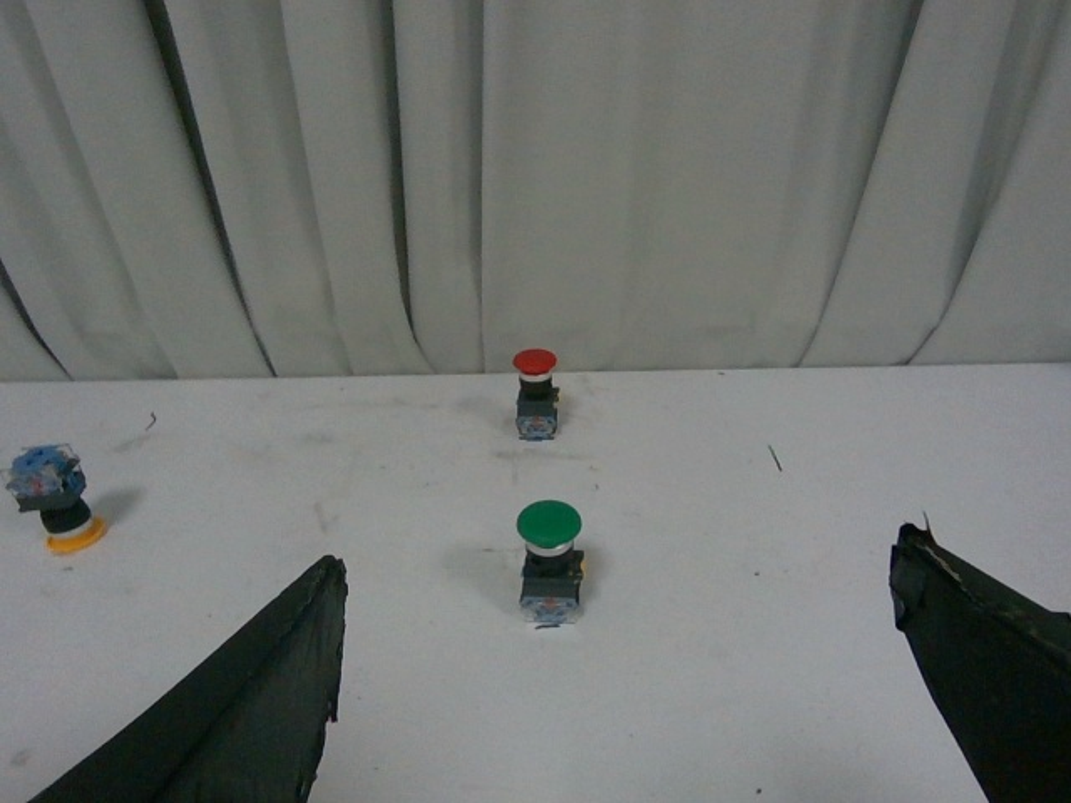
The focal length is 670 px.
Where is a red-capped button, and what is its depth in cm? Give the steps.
Location: (532, 360)
Endpoints: (512, 361), (556, 361)
Apparent span = 556 - 512 = 44 px
True span ≈ 3.7 cm
Depth = focal length × true span / apparent span = 670 × 3.7 / 44 = 56.3 cm
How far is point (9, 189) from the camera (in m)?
0.604
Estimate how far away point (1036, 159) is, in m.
0.546
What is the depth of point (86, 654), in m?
0.409
